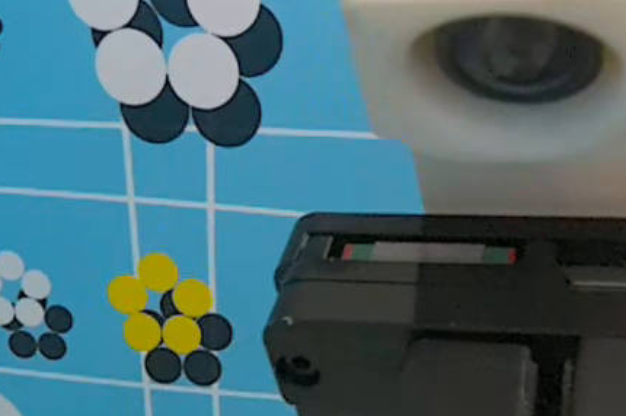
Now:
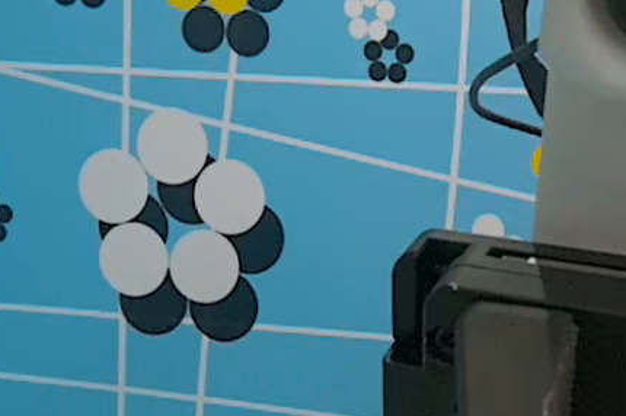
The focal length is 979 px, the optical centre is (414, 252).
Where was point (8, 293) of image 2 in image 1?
[8, 107]
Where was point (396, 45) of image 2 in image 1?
out of view
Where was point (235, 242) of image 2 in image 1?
[232, 44]
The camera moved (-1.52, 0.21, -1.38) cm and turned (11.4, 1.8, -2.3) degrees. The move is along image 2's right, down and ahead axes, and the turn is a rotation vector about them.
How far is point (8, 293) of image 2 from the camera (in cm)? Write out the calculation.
Match in image 1: (8, 107)
Lens distortion: small, but non-square pixels can throw off triangulation
Depth: about 66.5 cm
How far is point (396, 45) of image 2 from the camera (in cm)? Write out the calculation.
Match in image 1: out of view, so can't triangulate
Depth: about 63.6 cm
